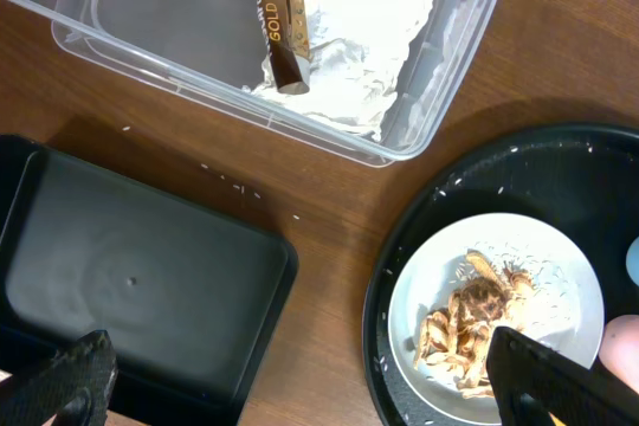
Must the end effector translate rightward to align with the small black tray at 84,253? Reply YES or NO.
NO
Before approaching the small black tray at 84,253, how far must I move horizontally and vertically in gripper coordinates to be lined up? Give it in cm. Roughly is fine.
left by 20 cm and down by 11 cm
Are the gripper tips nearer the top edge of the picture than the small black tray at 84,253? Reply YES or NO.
NO
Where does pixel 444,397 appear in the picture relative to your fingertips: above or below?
below
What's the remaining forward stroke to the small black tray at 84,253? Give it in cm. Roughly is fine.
23 cm
